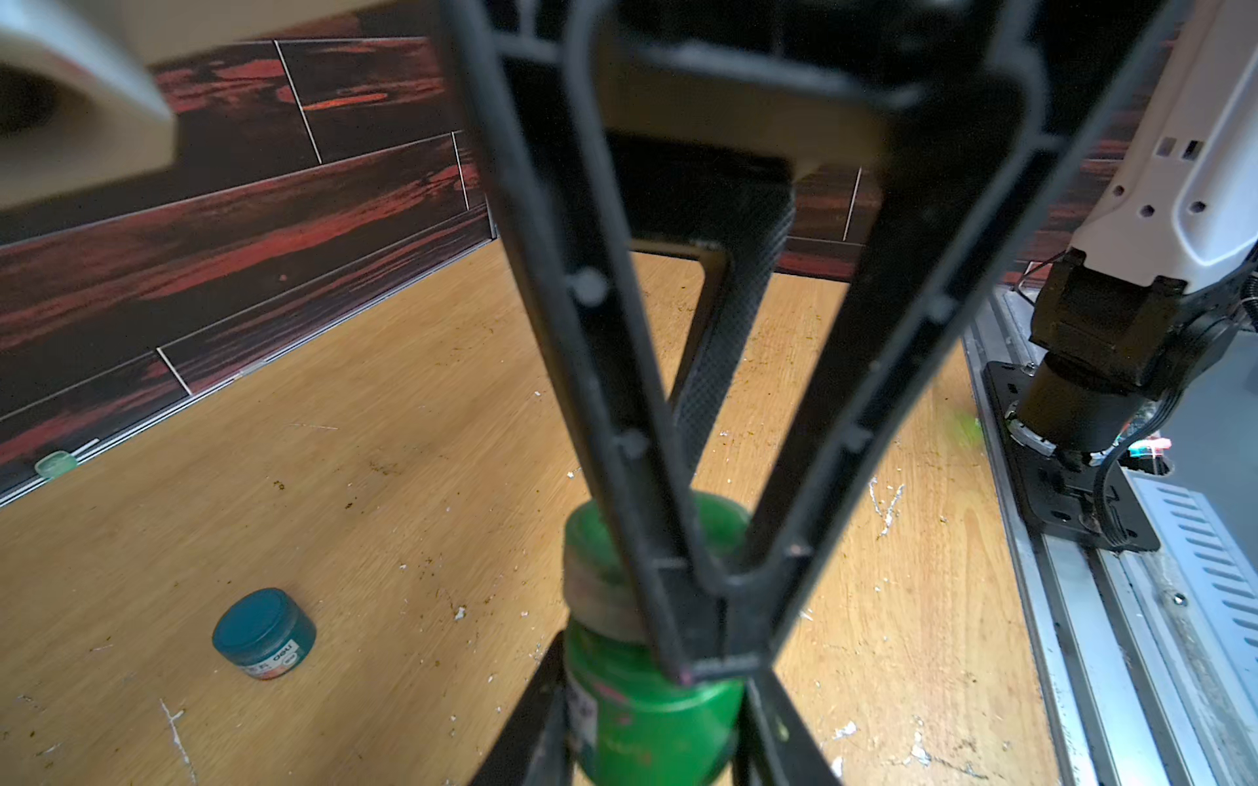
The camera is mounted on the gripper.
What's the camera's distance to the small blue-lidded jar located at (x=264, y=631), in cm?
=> 22.4 cm
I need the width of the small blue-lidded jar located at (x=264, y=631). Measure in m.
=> 0.045 m
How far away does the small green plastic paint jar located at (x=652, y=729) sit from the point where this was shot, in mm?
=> 65 mm
